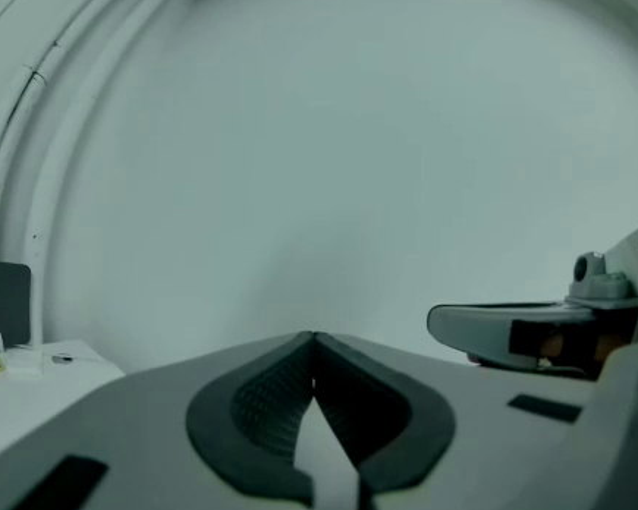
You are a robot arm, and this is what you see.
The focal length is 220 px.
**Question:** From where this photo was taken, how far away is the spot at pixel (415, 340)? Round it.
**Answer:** 48 centimetres

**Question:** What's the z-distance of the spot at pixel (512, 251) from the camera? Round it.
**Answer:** 45 centimetres

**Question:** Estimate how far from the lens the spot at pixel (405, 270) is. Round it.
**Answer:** 49 centimetres

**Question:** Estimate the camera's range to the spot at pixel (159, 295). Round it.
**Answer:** 59 centimetres

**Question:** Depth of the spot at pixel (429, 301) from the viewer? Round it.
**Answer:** 48 centimetres

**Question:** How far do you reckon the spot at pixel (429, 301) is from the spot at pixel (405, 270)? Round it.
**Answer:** 9 centimetres

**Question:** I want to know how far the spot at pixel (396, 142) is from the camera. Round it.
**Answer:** 51 centimetres

